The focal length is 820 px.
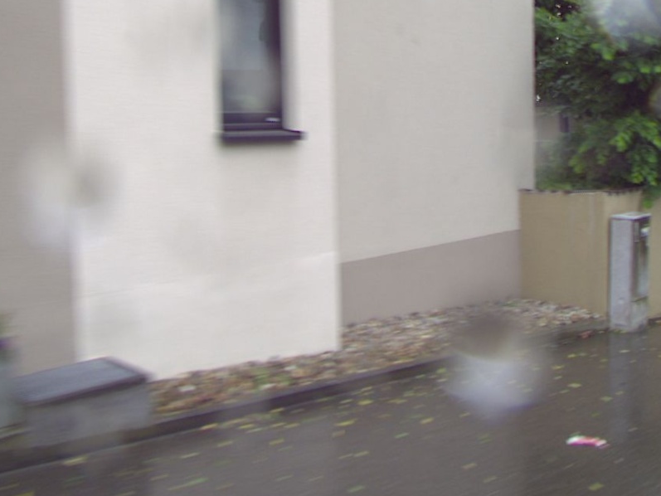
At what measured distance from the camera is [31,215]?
4320mm

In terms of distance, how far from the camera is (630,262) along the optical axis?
8.07 metres

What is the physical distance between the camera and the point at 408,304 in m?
7.47

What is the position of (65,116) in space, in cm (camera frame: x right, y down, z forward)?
(-145, -69, 441)

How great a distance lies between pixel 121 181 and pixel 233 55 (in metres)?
1.72

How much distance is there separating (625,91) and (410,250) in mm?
3178

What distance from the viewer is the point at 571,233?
329 inches

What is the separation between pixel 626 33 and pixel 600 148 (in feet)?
3.94

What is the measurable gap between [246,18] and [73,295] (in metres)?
2.46

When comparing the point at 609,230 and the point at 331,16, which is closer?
the point at 331,16

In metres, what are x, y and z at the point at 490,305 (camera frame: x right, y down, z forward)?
(1.55, 0.53, 8.12)

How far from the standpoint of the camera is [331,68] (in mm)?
5851

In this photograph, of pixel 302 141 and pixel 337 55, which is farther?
pixel 337 55

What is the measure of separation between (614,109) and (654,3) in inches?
48.1

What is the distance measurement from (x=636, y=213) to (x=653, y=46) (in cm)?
189

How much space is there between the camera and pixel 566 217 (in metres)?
8.39

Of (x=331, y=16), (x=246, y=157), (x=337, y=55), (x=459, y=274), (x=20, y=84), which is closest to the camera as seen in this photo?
(x=20, y=84)

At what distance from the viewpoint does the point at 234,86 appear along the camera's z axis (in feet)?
19.7

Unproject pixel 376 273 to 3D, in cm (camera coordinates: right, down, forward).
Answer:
(39, 20, 715)

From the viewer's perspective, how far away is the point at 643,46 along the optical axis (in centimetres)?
847

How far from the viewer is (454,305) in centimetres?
795

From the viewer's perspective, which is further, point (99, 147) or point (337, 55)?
point (337, 55)

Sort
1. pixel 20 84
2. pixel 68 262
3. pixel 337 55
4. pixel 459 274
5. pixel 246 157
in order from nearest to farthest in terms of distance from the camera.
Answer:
1. pixel 20 84
2. pixel 68 262
3. pixel 246 157
4. pixel 337 55
5. pixel 459 274
